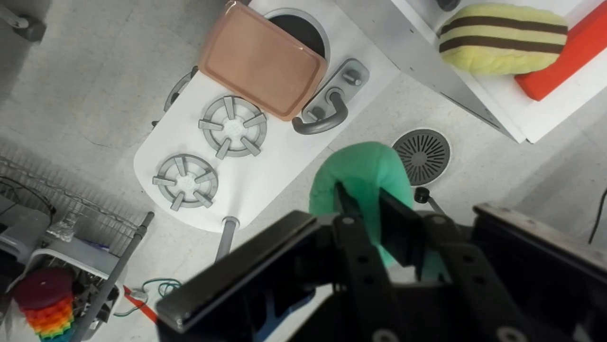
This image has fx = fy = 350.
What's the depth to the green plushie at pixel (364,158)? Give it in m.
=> 0.171 m.
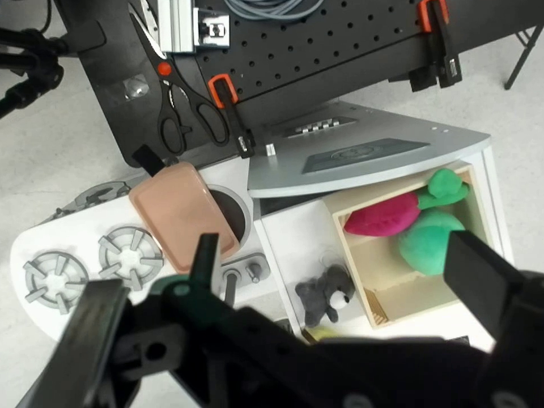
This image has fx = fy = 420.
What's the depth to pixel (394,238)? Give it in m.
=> 0.466 m.
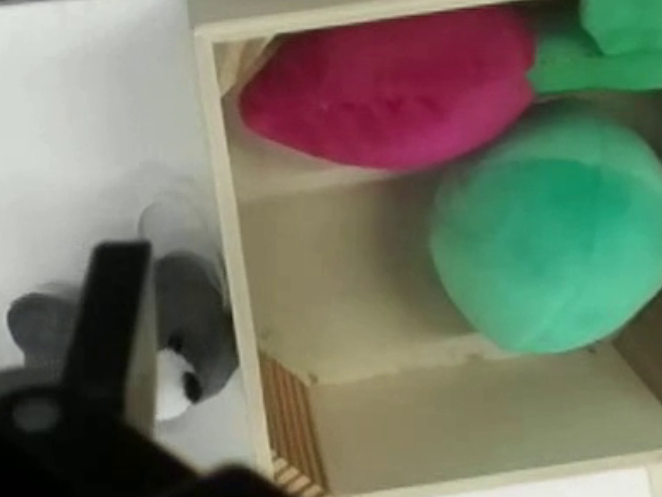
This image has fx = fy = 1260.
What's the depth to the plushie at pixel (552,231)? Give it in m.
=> 0.312 m.
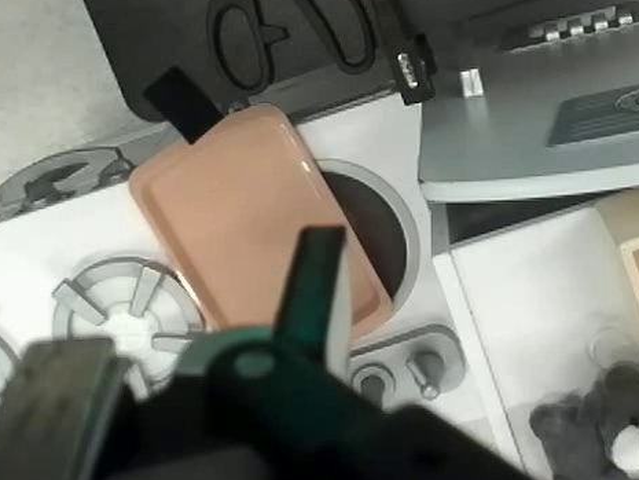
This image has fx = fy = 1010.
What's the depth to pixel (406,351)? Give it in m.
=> 0.884 m.
